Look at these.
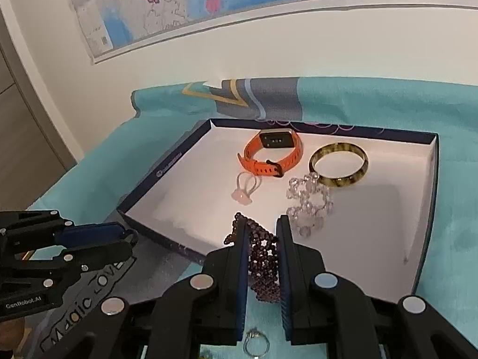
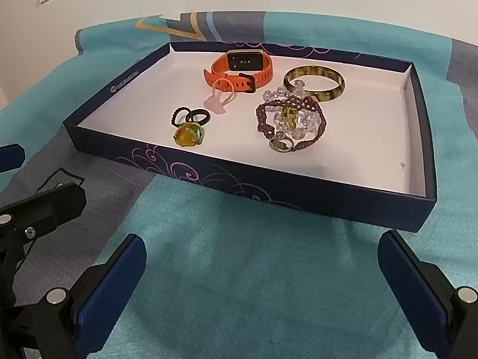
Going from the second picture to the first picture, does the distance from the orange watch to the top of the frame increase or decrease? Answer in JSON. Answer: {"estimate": "increase"}
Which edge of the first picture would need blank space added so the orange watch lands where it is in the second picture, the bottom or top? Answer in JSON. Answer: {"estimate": "bottom"}
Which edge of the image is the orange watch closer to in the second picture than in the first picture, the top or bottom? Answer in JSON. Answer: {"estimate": "top"}
